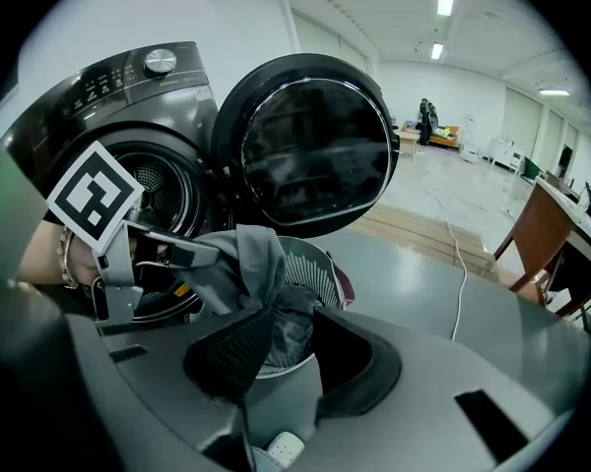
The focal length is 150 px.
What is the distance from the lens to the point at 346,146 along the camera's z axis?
29.0 centimetres

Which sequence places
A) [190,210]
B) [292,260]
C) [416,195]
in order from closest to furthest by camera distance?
[292,260], [190,210], [416,195]

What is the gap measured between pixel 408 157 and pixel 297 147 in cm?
356.1

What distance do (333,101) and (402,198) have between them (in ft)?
5.366

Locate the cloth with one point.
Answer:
[244, 267]

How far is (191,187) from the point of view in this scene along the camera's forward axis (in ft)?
2.044

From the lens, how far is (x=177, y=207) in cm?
63.8

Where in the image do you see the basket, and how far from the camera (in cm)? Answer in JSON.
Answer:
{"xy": [314, 267], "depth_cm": 41.2}

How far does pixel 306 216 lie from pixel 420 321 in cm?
52.9

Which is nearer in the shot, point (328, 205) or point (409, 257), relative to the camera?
point (328, 205)

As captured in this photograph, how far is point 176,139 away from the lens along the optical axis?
0.756ft

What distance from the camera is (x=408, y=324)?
387 mm

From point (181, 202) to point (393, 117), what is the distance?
5965 mm

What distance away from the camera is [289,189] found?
1.054ft

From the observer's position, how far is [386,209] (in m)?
1.092

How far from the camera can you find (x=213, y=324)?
61 mm

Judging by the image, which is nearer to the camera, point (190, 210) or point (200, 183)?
point (200, 183)

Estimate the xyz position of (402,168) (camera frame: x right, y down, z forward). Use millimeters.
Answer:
(1849, -1169, 2112)

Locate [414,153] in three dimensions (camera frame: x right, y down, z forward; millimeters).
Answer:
(2517, -1746, 2407)
